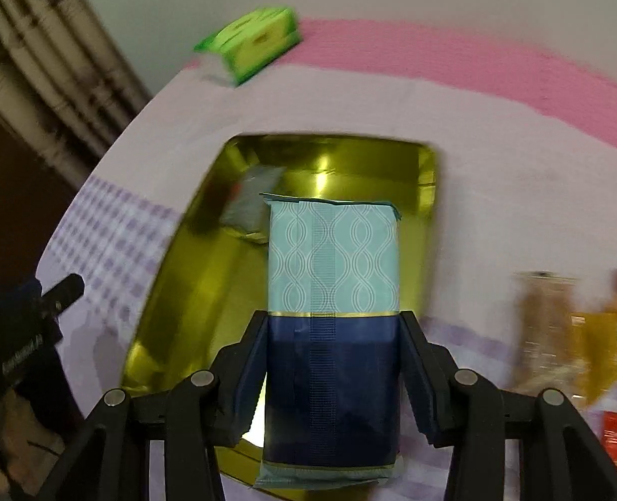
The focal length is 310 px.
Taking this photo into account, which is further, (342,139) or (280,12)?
(280,12)

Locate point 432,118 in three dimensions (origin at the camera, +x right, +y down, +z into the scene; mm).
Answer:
(115, -124, 256)

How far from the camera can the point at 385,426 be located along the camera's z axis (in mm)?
95

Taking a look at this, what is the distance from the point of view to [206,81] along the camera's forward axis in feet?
1.32

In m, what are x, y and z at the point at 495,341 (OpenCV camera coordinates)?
(0.117, 0.060, 0.166)

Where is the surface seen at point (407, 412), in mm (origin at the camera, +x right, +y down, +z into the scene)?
(58, 100, 164)

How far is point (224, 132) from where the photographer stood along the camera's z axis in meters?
0.33

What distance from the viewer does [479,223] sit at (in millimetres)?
203

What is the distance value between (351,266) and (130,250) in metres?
0.26

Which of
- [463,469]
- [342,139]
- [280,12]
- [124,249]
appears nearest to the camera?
[463,469]

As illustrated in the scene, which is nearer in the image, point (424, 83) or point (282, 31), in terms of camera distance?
point (424, 83)

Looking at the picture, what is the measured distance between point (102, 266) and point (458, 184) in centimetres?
36.1

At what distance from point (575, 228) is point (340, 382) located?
0.718ft

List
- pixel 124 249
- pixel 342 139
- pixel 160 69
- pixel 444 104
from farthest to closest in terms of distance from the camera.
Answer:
pixel 160 69 → pixel 124 249 → pixel 444 104 → pixel 342 139

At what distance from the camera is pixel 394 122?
10.46 inches

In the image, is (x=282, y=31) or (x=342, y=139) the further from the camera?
(x=282, y=31)

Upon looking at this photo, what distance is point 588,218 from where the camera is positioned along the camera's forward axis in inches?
6.84

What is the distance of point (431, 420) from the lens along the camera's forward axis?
67mm

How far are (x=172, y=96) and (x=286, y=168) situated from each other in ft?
0.99

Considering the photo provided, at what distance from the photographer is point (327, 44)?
0.36m

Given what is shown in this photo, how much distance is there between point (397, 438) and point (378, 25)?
1.579ft

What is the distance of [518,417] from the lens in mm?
60
